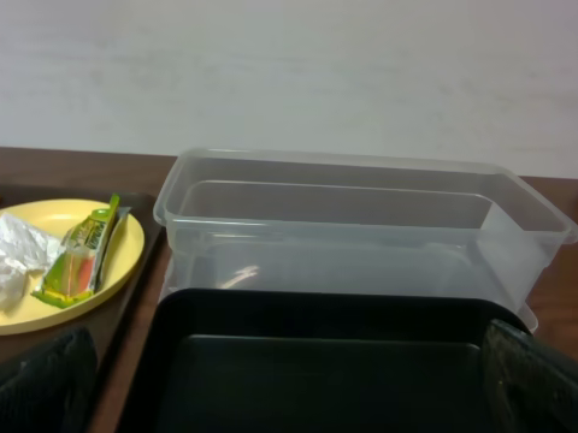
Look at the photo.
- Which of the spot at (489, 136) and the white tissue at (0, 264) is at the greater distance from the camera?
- The spot at (489, 136).
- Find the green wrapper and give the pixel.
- (84, 255)
